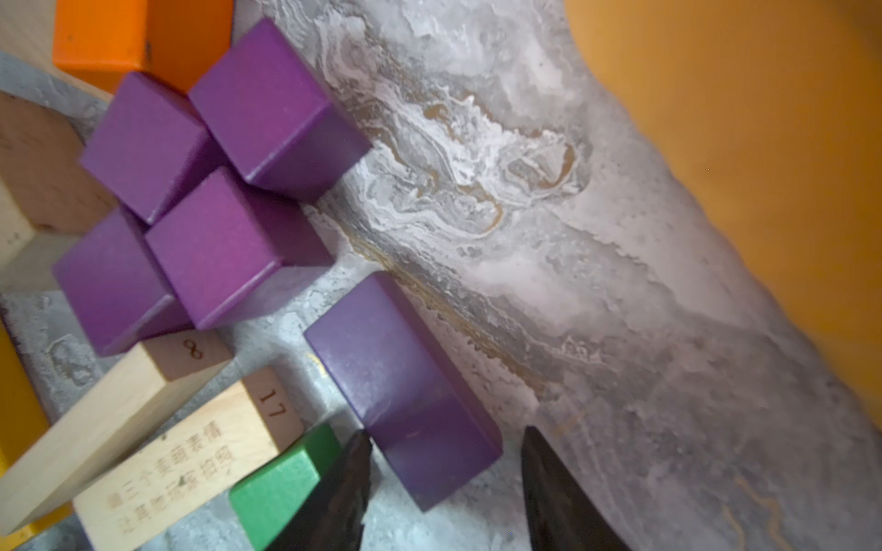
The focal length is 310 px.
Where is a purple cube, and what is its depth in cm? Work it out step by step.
Location: (289, 136)
Opposite edges: (230, 158), (321, 83)
Size in the image = sqrt((321 - 230)^2 + (158 - 83)^2) = 118 px
Actual size: about 2.9 cm
Distance = focal length * actual size / size in the image = 310 * 2.9 / 118 = 7.6 cm
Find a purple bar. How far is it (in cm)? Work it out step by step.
Location: (151, 154)
Opposite edges: (108, 108), (194, 187)
Size in the image = sqrt((194 - 108)^2 + (187 - 108)^2) = 117 px
Actual size: about 3.0 cm
Distance = focal length * actual size / size in the image = 310 * 3.0 / 117 = 7.9 cm
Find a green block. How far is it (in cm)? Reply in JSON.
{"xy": [268, 498], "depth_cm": 9.3}
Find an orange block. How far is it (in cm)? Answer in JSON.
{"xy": [166, 39], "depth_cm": 8.9}
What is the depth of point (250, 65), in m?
0.079
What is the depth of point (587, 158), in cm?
9.6
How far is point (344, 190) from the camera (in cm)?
10.6
